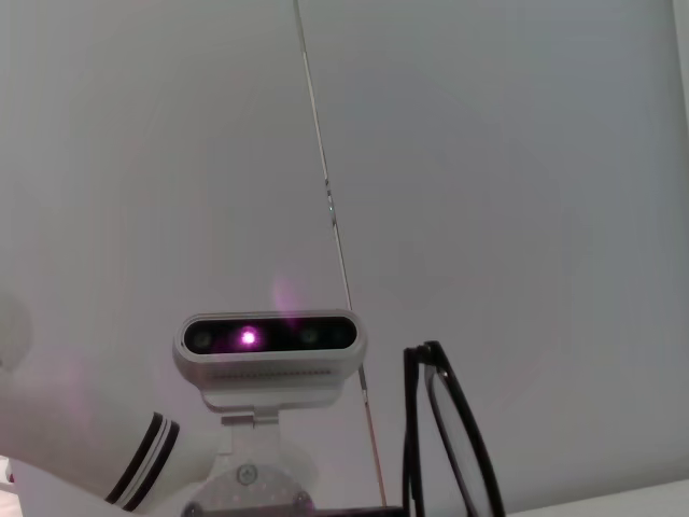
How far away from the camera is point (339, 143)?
0.701m

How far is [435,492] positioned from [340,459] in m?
0.115

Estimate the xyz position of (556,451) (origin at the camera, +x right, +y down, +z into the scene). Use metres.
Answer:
(0.230, 0.216, 0.740)

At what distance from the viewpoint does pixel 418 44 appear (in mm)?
696

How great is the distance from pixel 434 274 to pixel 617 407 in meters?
0.256

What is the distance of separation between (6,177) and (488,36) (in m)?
0.527

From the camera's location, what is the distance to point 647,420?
0.738 meters

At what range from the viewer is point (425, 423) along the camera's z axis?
0.731 metres

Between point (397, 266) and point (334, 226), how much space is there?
8.3 centimetres

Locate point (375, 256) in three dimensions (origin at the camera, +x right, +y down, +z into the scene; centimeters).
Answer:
(2.6, -0.4, 71.3)

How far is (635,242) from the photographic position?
0.723 m

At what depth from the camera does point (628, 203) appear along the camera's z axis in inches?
28.26

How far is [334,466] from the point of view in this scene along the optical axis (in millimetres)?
725

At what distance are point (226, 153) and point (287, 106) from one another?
83 millimetres

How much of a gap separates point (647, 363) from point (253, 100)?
20.49 inches

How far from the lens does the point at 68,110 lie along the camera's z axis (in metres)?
0.685

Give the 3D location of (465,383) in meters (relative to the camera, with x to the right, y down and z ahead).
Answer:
(0.127, 0.139, 0.732)

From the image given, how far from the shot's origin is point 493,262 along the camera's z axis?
0.721 meters
